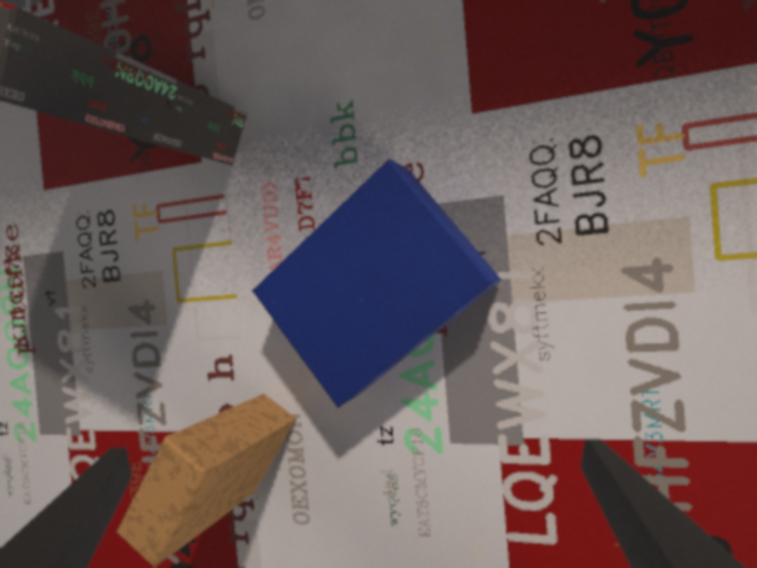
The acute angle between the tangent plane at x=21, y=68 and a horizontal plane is 90 degrees.
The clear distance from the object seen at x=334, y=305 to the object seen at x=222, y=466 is 0.03 m.
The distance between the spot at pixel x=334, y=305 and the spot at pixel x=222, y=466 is 0.06 m.
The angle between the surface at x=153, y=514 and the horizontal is 0 degrees.
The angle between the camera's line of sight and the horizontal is 71 degrees.
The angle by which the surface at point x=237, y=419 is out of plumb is 0 degrees.
